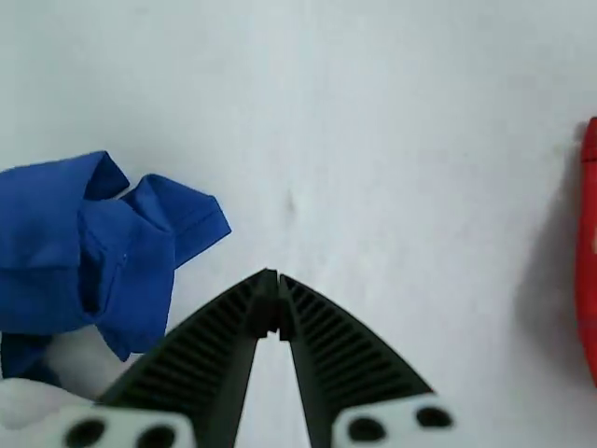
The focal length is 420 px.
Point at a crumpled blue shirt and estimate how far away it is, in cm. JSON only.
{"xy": [89, 248], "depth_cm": 16.4}
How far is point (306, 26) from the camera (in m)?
0.200
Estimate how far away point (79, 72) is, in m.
0.215
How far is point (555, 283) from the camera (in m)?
0.202
